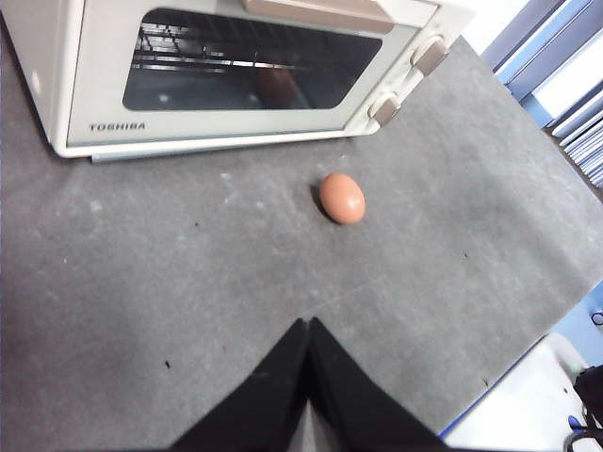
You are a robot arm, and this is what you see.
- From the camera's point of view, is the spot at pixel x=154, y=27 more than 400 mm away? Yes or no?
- No.
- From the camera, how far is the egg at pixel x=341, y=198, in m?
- 0.451 m.
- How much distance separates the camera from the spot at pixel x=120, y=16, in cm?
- 24.7 cm.
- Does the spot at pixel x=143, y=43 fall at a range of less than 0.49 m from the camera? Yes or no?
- Yes.
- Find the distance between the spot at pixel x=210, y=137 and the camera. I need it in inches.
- 15.6 in.
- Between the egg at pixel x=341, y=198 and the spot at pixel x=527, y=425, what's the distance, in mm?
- 298 mm.
